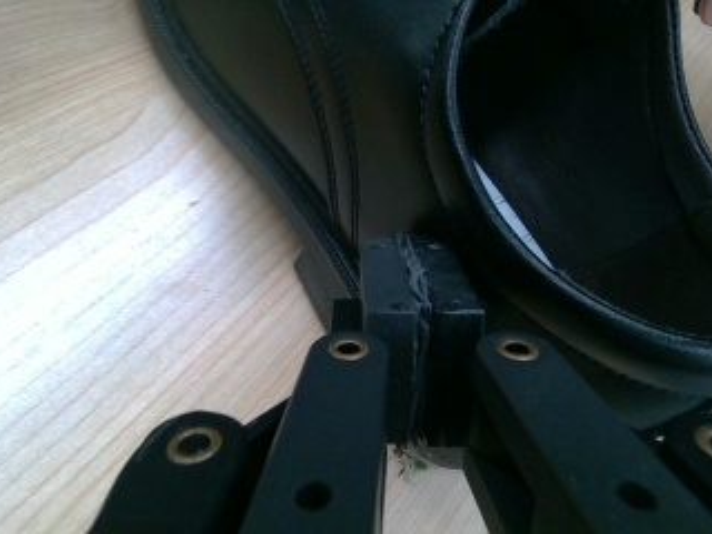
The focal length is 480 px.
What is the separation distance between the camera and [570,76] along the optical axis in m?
0.168

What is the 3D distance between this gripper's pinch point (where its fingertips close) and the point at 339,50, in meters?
0.061

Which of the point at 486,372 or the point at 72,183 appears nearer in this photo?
the point at 486,372

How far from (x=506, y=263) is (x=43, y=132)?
0.454 ft

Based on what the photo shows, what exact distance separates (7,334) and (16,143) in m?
0.056

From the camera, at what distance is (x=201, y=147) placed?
6.27 inches

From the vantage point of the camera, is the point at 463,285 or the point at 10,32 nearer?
the point at 463,285

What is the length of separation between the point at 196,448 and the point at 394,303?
3.7 cm

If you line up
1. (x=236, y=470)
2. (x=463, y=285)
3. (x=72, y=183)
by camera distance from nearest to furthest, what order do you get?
(x=236, y=470)
(x=463, y=285)
(x=72, y=183)

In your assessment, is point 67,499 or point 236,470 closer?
point 236,470

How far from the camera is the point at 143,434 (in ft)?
0.421

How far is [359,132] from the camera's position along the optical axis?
0.391 ft

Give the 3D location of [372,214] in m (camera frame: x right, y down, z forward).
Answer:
(0.004, -0.013, 0.118)

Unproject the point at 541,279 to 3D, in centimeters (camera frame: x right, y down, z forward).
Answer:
(3.2, 0.2, 8.3)

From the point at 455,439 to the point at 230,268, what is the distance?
0.091m

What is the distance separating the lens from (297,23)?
0.400 feet

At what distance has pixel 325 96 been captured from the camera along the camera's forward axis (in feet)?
0.413

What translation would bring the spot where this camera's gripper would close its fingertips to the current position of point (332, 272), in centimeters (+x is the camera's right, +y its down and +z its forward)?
(-1.6, -0.5, 2.7)

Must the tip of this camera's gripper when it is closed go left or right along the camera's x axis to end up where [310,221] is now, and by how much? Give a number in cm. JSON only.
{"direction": "left", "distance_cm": 2.3}

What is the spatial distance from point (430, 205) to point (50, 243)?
107mm

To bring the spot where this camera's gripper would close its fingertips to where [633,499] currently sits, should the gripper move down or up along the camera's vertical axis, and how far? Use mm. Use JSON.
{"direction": "down", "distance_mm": 18}

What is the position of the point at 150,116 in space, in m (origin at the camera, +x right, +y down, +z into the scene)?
(-0.067, -0.049, 0.156)

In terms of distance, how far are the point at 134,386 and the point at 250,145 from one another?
0.253 ft

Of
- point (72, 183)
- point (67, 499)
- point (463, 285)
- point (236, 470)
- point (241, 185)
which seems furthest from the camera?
point (241, 185)

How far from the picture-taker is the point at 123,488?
0.053 meters

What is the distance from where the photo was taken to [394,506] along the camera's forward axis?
148 millimetres

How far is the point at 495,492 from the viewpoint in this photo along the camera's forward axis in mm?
72
